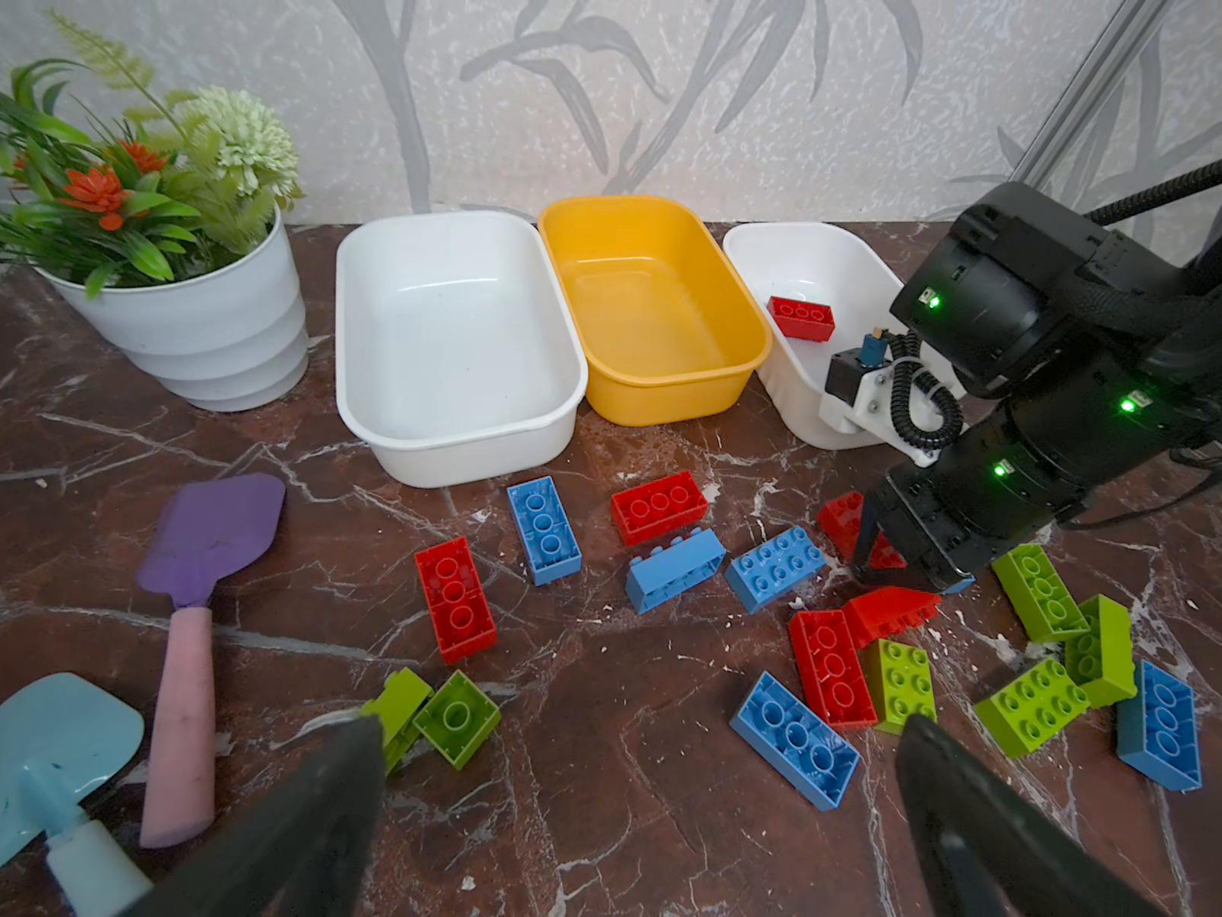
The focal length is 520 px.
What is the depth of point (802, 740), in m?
0.291
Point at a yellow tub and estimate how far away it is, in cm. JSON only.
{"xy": [668, 316], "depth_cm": 52.0}
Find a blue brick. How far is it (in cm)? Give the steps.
Position in the image: (780, 727)
Edges: (775, 768), (819, 718)
Apparent size = √((819 − 775)² + (768 − 718)²) = 67 px
Actual size ≈ 3.9 cm
Depth = focal length × actual size / apparent size = 520 × 3.9 / 67 = 30.3 cm
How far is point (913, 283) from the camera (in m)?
0.247
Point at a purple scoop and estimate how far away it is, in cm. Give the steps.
Position in the image: (221, 517)
Edges: (184, 607), (237, 476)
Apparent size = √((237 − 184)² + (607 − 476)²) = 141 px
Actual size ≈ 8.8 cm
Depth = focal length × actual size / apparent size = 520 × 8.8 / 141 = 32.5 cm
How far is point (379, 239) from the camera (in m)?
0.444
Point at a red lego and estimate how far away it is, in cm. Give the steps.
Position in the image: (460, 613)
Edges: (435, 545), (472, 653)
Apparent size = √((472 − 435)² + (653 − 545)²) = 114 px
Actual size ≈ 6.8 cm
Depth = focal length × actual size / apparent size = 520 × 6.8 / 114 = 31.0 cm
